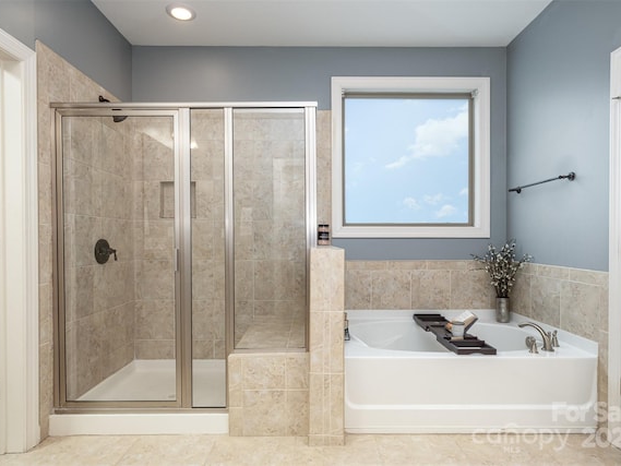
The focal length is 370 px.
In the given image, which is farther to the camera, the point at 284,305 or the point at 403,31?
the point at 403,31

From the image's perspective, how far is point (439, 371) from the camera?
2.07m

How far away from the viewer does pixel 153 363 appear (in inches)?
85.8

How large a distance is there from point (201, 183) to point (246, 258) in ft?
1.61

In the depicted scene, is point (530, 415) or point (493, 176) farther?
point (493, 176)

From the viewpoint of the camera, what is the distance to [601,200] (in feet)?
6.57

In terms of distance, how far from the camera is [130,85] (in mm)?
2969

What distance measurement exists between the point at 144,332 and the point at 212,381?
0.50 metres

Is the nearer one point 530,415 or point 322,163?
point 530,415

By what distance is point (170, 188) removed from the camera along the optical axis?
2.12 meters

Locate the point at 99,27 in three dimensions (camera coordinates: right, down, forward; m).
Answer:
(-1.42, -1.38, 2.53)

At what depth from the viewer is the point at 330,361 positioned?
1.95 m

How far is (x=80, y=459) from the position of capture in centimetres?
187

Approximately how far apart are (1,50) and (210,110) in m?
0.96

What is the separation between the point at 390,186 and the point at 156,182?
182cm

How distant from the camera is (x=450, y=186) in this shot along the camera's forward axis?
310 centimetres

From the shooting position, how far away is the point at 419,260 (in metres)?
2.97

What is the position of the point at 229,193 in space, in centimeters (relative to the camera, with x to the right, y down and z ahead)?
(-45, -22, 211)

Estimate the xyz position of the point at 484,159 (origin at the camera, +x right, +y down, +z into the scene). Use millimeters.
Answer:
(1392, -586, 2970)

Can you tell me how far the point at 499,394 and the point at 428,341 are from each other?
27.0 inches

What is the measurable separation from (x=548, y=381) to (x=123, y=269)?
251cm
